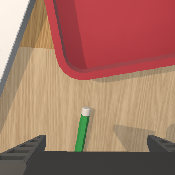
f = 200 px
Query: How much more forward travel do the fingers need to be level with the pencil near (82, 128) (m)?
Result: That'd be 0.075 m.
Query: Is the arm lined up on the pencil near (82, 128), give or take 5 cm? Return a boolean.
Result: True
